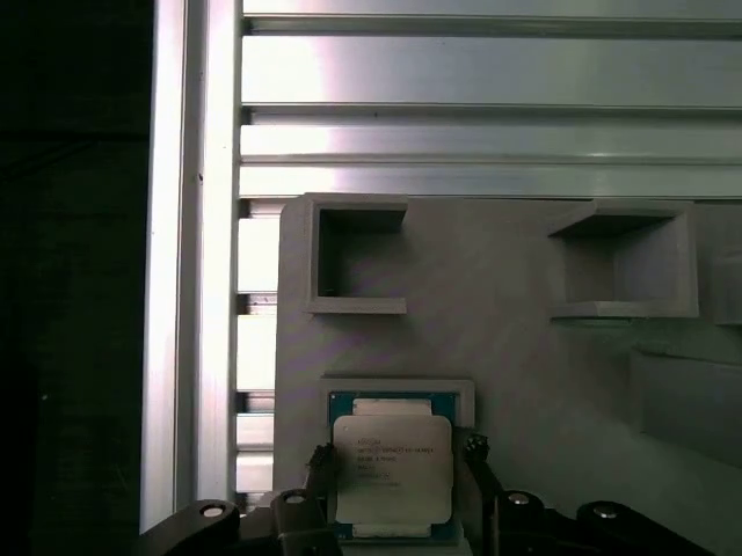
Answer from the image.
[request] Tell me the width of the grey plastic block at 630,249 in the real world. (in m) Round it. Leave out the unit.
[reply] 0.05
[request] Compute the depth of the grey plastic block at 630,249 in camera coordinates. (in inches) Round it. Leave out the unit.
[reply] 7
